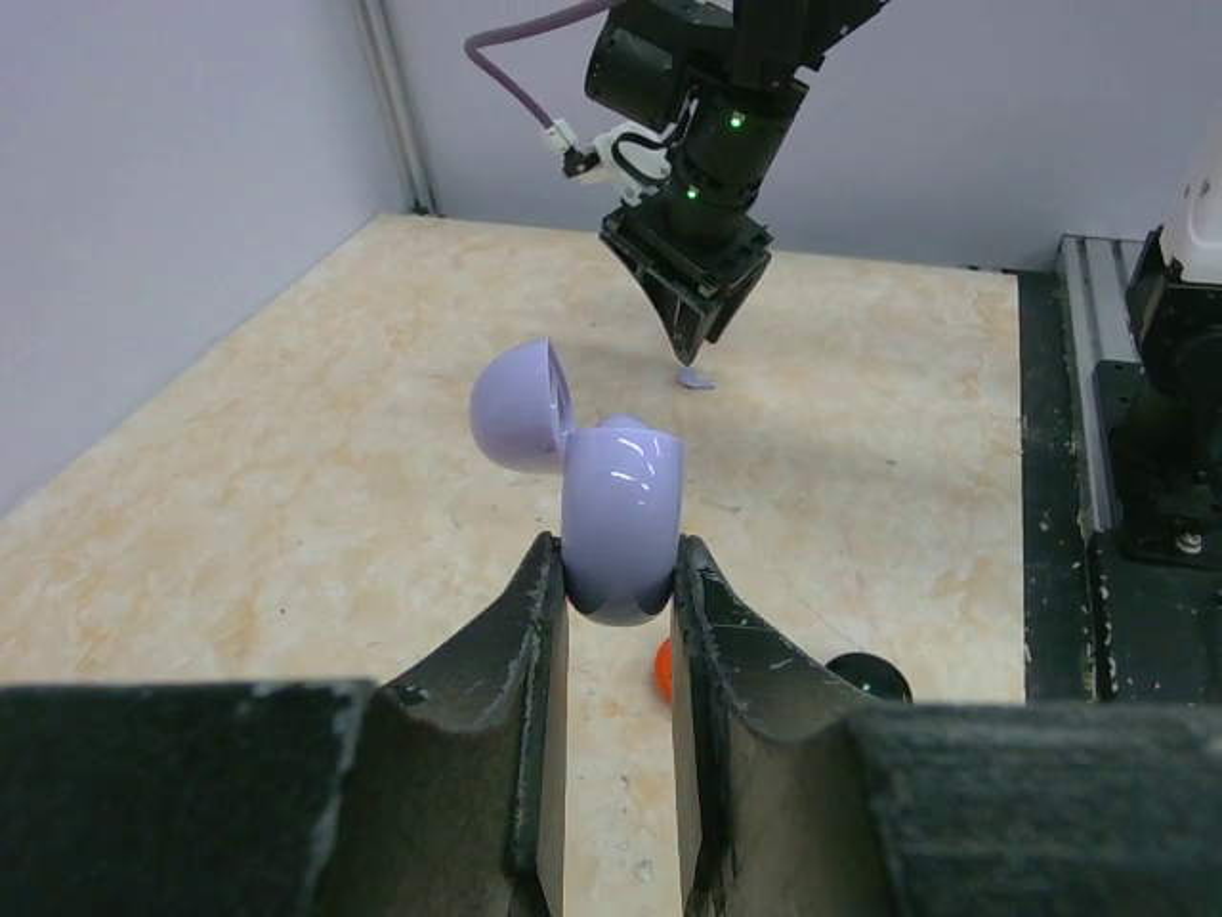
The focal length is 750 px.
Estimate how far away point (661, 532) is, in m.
0.12
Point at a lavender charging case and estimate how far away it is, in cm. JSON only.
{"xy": [621, 467], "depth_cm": 11.8}
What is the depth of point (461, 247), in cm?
81.3
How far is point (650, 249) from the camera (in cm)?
51.0
